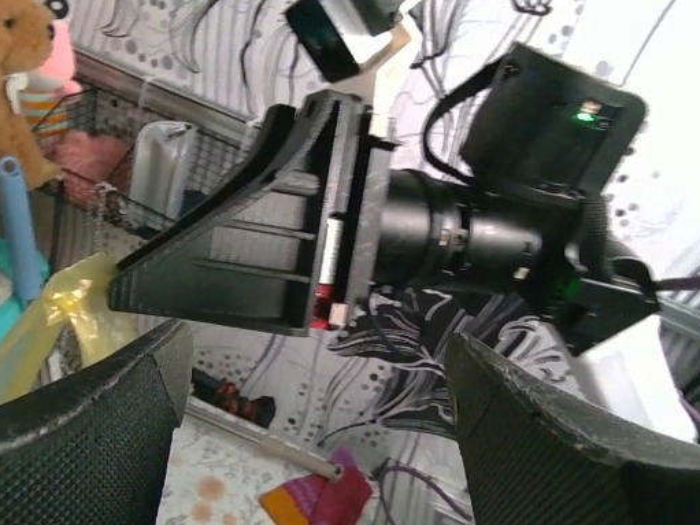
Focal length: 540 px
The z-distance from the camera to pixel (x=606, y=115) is 9.4 inches.
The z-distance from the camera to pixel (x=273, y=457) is 32.5 inches.
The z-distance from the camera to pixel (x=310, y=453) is 33.2 inches.
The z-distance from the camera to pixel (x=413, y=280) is 10.0 inches.
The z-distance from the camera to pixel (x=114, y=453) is 3.7 inches.
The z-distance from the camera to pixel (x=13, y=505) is 2.5 inches.
